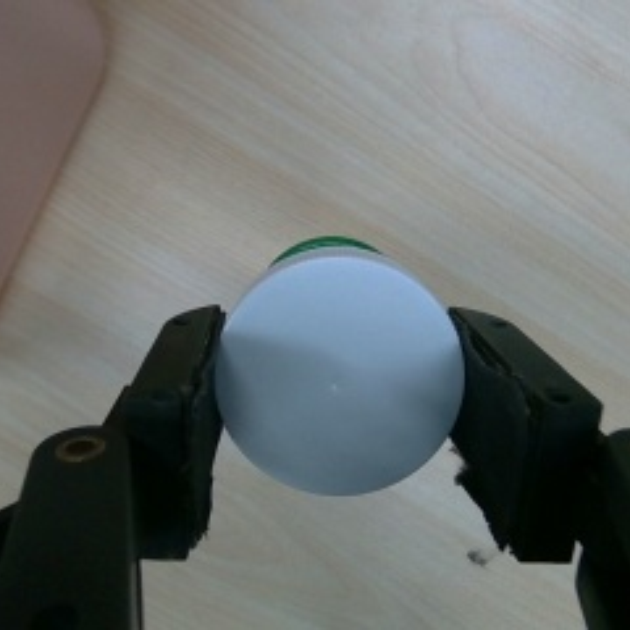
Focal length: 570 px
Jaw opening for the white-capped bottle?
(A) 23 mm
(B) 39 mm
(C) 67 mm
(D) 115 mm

(B)

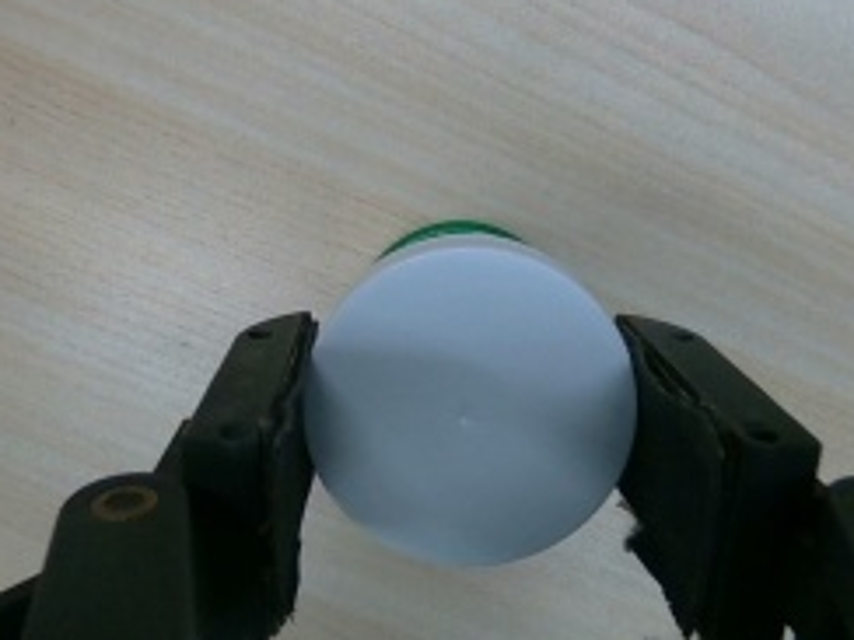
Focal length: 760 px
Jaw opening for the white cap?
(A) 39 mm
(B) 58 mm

(A)

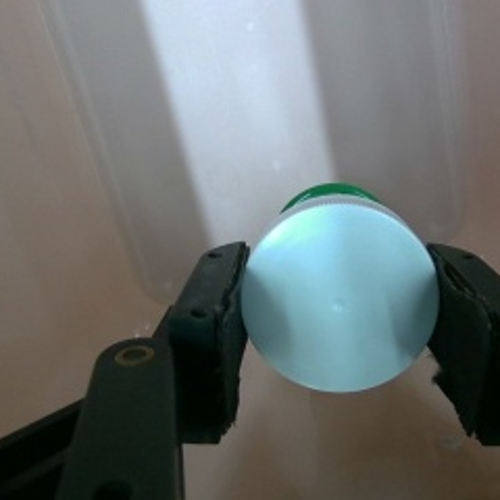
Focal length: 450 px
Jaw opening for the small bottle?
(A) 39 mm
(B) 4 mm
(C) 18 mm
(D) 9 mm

(A)

